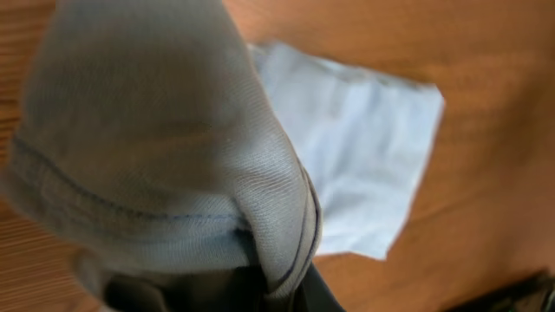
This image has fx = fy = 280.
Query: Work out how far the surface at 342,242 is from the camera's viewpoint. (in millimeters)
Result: 298
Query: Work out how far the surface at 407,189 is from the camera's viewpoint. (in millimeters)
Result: 306
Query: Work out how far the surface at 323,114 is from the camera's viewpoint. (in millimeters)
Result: 237
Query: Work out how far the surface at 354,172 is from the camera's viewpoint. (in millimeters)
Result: 272
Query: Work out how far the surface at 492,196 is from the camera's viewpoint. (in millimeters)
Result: 370
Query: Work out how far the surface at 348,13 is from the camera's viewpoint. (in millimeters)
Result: 223
